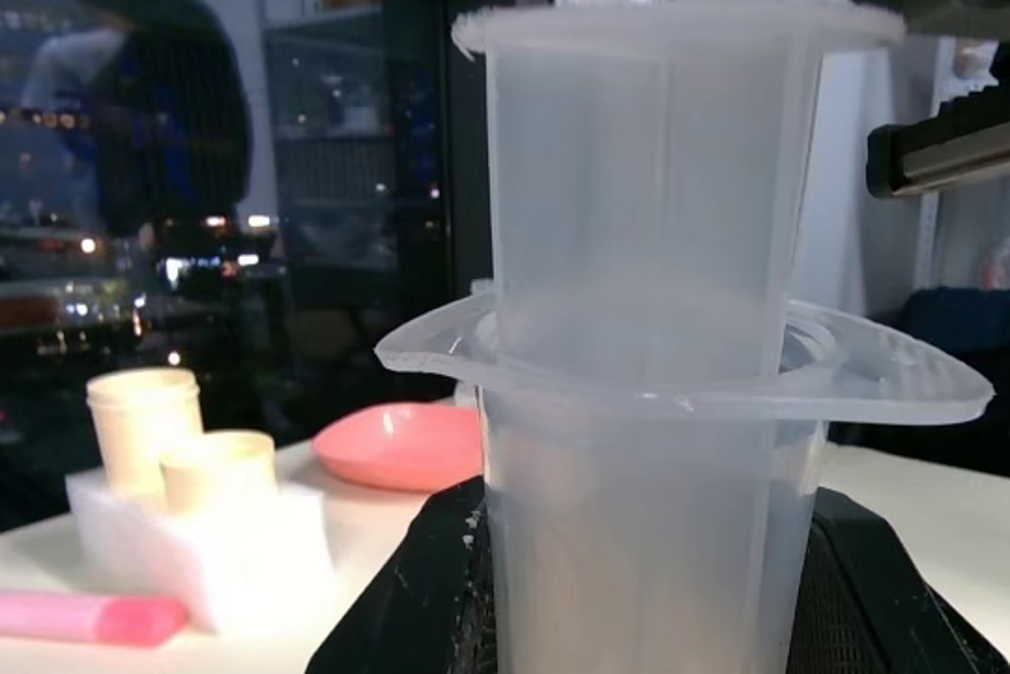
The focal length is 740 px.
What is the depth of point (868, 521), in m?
0.077
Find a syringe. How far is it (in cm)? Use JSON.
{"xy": [640, 551], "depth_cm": 7.2}
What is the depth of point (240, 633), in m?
0.409
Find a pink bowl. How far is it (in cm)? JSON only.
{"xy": [401, 442], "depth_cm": 66.2}
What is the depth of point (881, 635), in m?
0.064
